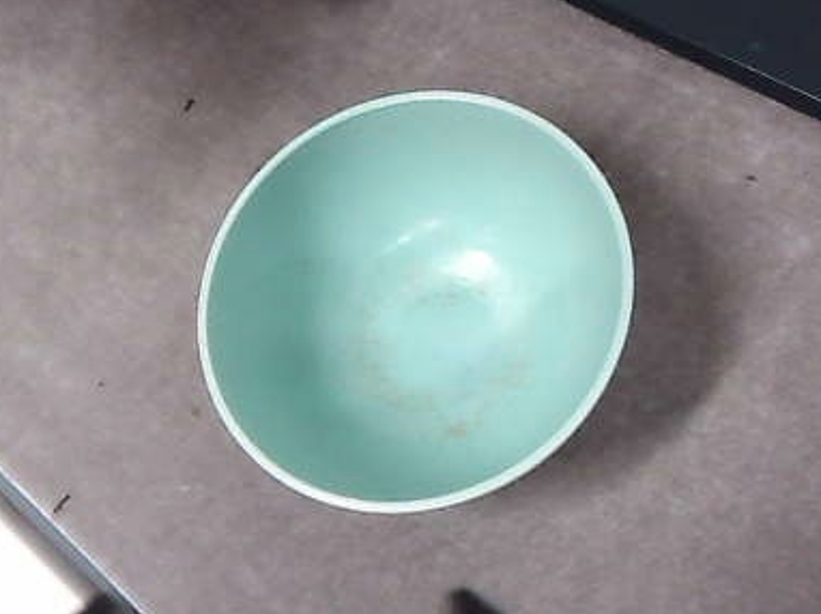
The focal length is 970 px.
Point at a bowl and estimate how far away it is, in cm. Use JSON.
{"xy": [415, 297], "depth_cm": 31.5}
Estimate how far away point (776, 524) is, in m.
0.266
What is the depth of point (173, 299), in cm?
35.2
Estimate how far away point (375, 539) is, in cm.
30.5
